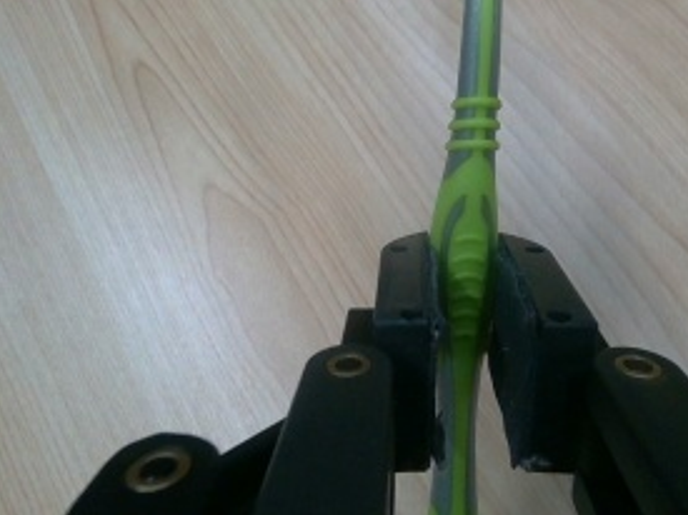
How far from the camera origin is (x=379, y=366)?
7.2cm

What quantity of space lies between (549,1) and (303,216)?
12.4 cm

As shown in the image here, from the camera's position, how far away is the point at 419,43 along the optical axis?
202 mm

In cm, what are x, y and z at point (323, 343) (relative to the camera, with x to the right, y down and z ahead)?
(-0.6, 2.8, 17.7)

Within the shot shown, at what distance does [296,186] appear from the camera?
0.632 feet

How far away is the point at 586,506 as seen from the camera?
2.82 inches

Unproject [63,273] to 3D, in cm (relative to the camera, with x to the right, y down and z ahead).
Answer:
(-9.4, 0.5, 19.5)

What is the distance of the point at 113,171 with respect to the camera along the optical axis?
20.3 cm

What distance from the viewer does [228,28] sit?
213 millimetres

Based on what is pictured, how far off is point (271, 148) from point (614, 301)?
0.420ft

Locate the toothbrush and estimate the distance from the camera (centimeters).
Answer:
(469, 221), 9.3 centimeters

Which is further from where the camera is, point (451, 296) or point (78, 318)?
point (78, 318)

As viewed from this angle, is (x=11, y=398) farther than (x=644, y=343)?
Yes

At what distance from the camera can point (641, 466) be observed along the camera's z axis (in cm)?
5.5

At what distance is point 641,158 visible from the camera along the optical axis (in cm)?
17.8

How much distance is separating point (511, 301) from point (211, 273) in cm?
12.5

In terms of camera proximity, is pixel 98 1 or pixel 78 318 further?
pixel 98 1

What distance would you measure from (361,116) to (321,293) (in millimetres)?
66
